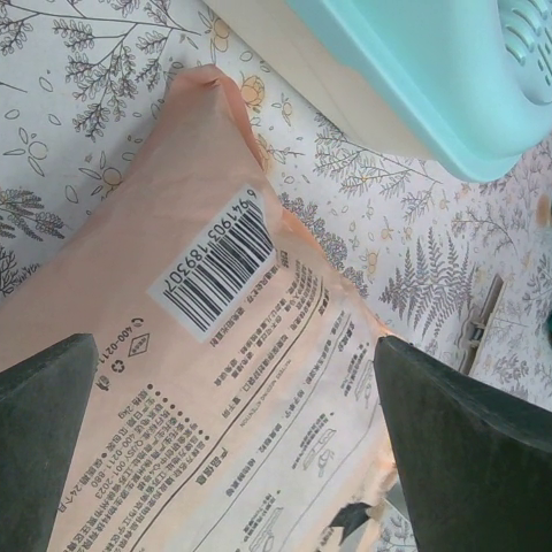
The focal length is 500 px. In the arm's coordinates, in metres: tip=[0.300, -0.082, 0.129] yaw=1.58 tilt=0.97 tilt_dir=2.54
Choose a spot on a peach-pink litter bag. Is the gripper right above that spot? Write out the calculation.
Peach-pink litter bag: at (235, 442)
Spot straight below the gripper: (146, 316)
Offset right in the picture ≈ 0.035 m
Offset up in the picture ≈ -0.058 m
Picture right, in the arm's axes = (cos(yaw), sin(yaw)) = (cos(1.58), sin(1.58)) = (-0.009, 1.000)
Picture up, in the arm's axes = (-sin(yaw), cos(yaw)) = (-1.000, -0.009)
Move = offset right * picture right + offset up * picture up = 0.035 * (-0.009, 1.000) + (-0.058) * (-1.000, -0.009) = (0.058, 0.036) m
Target = tip + move = (0.300, -0.082) + (0.058, 0.036) = (0.358, -0.046) m
Distance to move = sqrt(0.058^2 + 0.036^2) = 0.068 m
Lined up (within 0.02 m)? 0.068 >= 0.02, so no
